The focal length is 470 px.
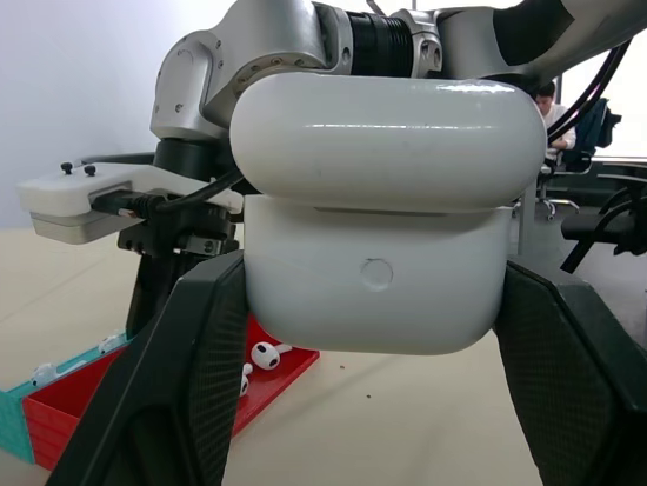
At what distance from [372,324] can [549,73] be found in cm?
30.9

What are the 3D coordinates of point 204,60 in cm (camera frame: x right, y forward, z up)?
(-6.8, 26.4, 10.4)

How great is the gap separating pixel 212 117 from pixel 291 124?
0.207 m

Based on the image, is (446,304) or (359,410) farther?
(359,410)

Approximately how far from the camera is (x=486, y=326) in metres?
0.086

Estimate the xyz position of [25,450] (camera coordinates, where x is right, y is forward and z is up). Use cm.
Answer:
(-13.5, 21.3, -9.4)

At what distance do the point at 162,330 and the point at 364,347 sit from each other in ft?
0.123

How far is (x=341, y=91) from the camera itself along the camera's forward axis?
7.5 cm

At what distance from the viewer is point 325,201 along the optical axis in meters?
0.079

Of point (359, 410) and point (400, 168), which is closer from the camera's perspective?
point (400, 168)

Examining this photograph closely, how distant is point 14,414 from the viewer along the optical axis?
0.218m

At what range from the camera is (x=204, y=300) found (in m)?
0.075

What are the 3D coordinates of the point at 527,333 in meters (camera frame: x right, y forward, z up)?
(0.035, 0.079, -0.016)

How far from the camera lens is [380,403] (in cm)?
25.3

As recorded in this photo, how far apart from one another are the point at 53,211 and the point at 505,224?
7.58 inches

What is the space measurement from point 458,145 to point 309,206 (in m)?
0.027

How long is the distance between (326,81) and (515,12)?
0.294 meters

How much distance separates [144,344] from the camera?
6.7 centimetres

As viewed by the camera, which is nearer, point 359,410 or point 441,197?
point 441,197

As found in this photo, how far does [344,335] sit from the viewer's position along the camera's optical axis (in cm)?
8.7

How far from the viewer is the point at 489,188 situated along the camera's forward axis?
0.073 meters
